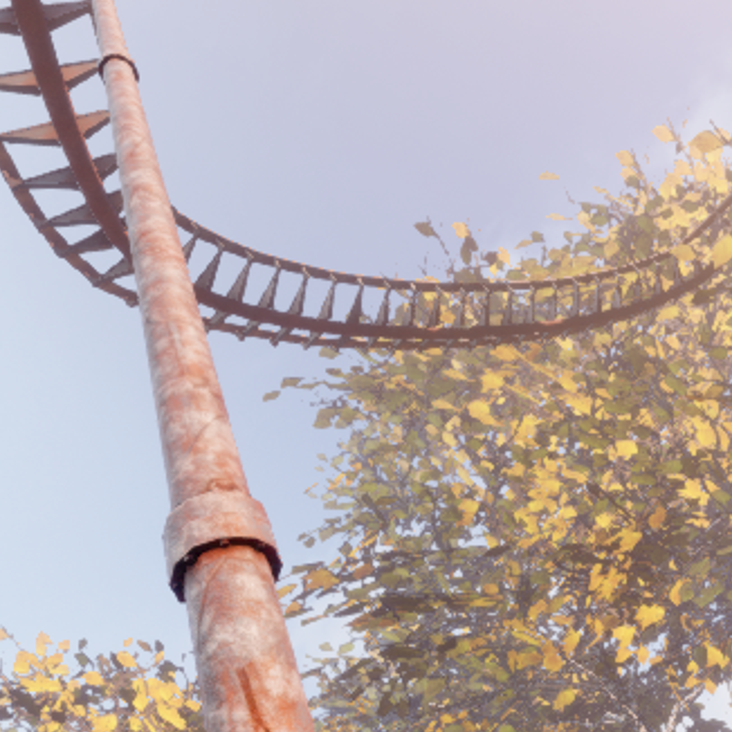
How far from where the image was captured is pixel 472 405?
32.7 m

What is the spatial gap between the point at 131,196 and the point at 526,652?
1136 inches

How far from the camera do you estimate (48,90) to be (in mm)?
12070

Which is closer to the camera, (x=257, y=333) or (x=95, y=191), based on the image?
(x=95, y=191)

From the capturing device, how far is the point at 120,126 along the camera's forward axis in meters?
3.61

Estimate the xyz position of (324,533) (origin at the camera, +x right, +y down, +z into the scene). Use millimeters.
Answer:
(-2227, 9986, 41945)

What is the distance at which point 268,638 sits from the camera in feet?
3.89

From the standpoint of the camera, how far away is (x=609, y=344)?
32.0 metres

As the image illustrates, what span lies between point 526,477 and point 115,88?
82.3 feet

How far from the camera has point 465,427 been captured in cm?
2858

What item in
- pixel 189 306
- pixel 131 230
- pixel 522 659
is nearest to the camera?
pixel 189 306

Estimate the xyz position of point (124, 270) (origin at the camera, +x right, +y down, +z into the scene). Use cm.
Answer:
(-470, -174, 1614)

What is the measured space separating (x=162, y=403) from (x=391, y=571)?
2811 centimetres

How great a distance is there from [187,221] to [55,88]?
16.7 feet

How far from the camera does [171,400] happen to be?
1.78 m

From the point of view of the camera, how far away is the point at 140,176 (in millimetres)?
3042

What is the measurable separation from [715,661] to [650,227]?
62.4 feet

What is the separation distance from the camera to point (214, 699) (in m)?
1.11

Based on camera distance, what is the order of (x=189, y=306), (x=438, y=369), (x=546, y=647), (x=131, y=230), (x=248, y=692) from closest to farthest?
(x=248, y=692)
(x=189, y=306)
(x=131, y=230)
(x=546, y=647)
(x=438, y=369)

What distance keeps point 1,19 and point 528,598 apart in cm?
2468

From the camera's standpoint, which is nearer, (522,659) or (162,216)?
(162,216)

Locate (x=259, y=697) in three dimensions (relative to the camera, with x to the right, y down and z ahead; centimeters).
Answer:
(-16, 51, 108)

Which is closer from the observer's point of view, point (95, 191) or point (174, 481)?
point (174, 481)
